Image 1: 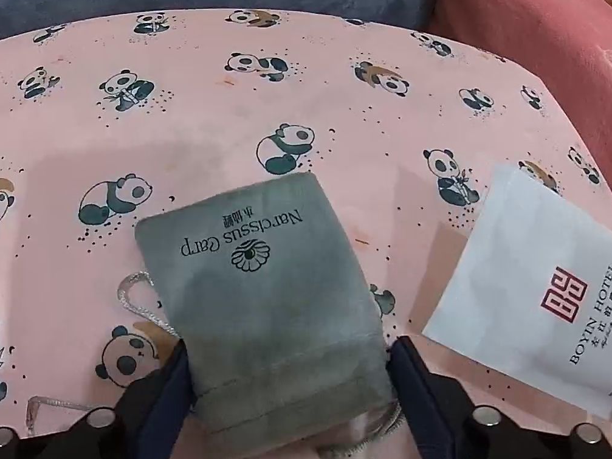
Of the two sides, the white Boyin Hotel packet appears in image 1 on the right.
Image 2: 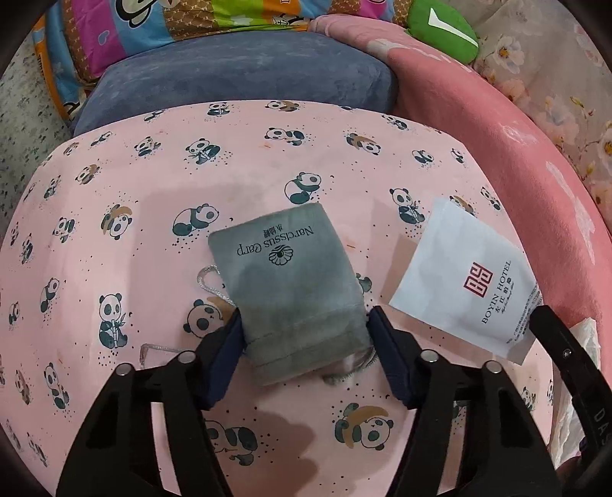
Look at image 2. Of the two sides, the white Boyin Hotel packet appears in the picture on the right.
